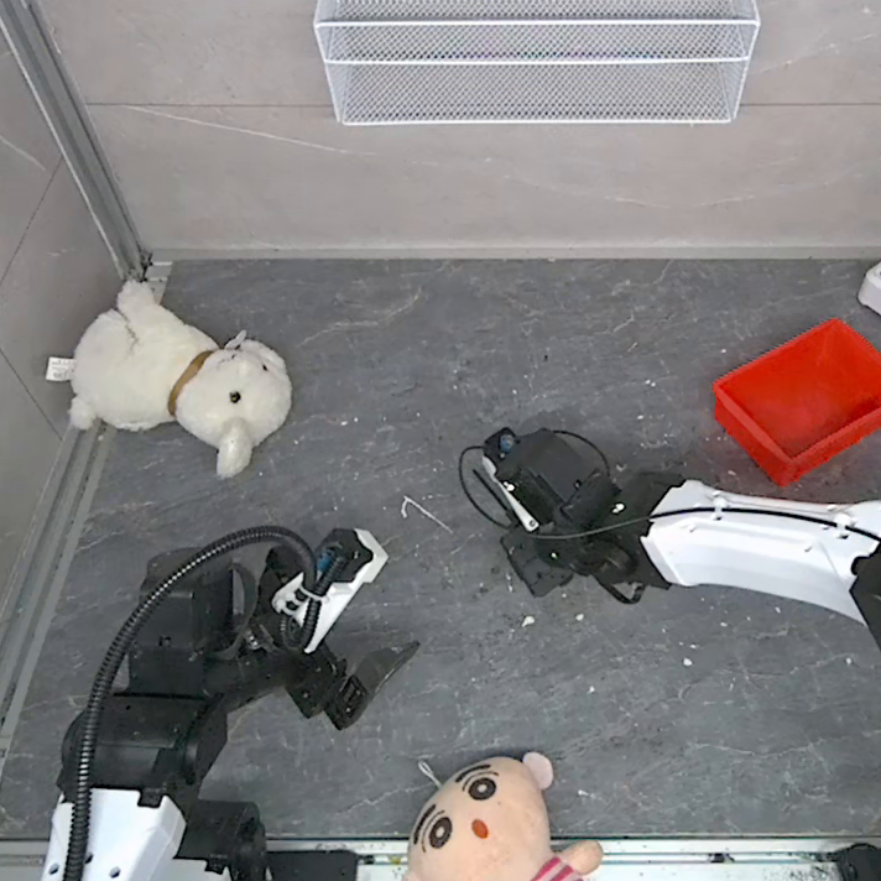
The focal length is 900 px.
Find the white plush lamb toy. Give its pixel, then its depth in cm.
(134, 366), 100.1 cm
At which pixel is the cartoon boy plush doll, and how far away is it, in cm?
(481, 844), 70.0 cm
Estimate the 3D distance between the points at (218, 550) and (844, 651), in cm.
63.6
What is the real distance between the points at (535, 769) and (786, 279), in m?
0.72
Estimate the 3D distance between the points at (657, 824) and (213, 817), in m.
0.38
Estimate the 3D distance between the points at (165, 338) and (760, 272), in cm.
76.1
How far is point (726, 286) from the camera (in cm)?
120.4
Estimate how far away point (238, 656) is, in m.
0.64
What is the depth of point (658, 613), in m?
0.92
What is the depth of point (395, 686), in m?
0.87
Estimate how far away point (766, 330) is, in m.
1.16
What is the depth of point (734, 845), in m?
0.78
